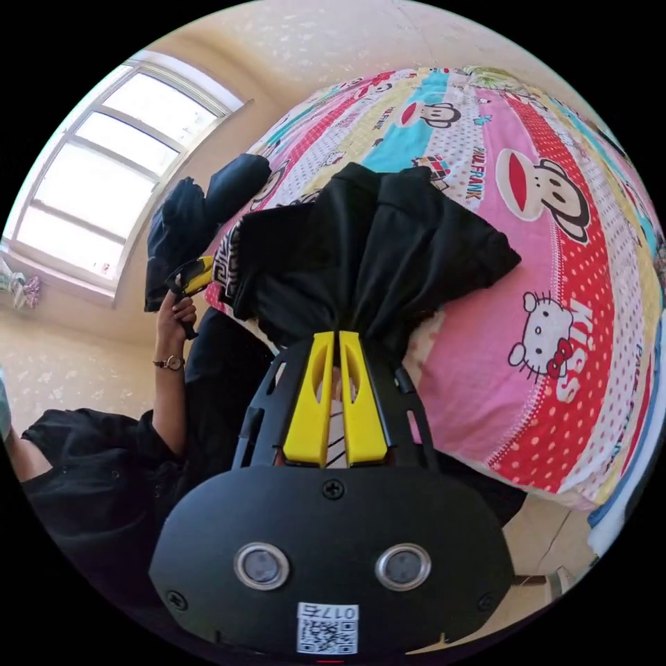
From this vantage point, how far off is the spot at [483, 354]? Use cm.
13.5cm
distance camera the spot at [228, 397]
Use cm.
33.3cm
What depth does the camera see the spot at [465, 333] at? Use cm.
14.5cm
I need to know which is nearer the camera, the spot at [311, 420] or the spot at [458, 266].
The spot at [311, 420]
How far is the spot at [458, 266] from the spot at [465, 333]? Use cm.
5.6cm
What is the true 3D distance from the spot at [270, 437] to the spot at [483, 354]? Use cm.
16.7cm
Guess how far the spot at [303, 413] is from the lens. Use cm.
7.1cm
